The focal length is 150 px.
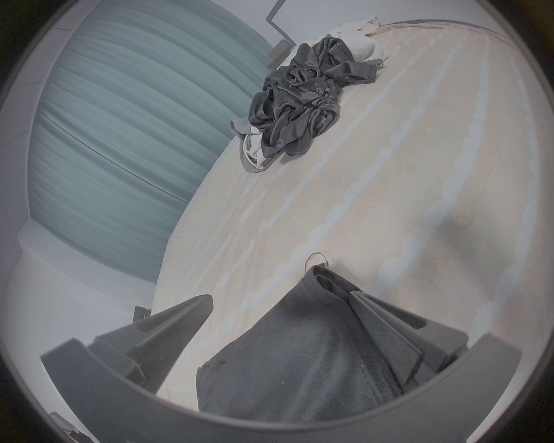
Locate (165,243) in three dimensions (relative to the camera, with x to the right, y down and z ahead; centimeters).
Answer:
(-141.1, 27.2, 162.0)

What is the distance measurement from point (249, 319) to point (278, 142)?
25.8 cm

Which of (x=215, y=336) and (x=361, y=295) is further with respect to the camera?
(x=215, y=336)

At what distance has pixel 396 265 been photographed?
0.090 metres

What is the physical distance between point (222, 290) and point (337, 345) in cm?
20.3

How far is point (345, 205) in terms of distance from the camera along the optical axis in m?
0.142

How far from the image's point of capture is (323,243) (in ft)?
0.469

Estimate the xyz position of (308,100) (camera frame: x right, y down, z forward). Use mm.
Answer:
(57, -218, 220)

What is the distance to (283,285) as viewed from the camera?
153 millimetres

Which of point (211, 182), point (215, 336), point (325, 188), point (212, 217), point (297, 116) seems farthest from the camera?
point (211, 182)

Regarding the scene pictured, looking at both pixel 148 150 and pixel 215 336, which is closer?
pixel 215 336

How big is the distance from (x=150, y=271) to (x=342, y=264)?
2645 millimetres

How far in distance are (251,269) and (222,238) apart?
150mm

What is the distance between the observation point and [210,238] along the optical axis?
1.242 feet

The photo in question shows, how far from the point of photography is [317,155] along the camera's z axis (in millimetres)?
207

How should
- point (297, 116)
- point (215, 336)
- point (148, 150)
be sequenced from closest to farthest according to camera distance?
point (215, 336) → point (297, 116) → point (148, 150)

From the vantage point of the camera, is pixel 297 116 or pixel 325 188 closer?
pixel 325 188

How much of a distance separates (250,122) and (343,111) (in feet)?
0.544

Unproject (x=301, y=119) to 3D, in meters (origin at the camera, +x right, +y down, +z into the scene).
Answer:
(0.043, -0.173, 0.223)

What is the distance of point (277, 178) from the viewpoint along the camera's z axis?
0.259 metres

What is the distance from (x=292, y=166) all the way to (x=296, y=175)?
0.030m

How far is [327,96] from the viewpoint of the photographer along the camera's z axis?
0.219 metres

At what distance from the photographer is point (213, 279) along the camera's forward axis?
0.271 m
